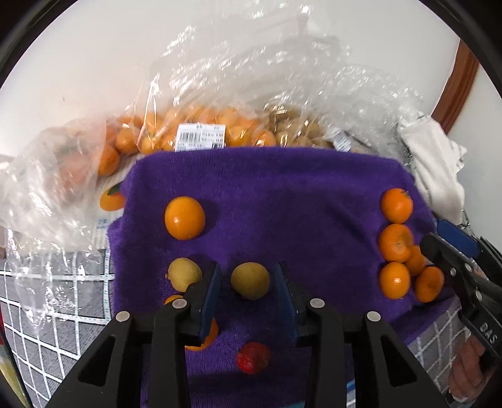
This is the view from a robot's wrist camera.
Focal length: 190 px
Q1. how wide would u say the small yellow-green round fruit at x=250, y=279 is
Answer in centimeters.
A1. 2.7 centimeters

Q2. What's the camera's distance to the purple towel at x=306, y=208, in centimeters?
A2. 18.6 centimeters

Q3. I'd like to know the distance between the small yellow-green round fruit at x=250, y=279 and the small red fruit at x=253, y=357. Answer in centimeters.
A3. 5.4 centimeters

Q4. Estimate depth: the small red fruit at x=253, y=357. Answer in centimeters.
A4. 10.1 centimeters

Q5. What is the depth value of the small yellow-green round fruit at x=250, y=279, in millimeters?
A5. 125 millimeters

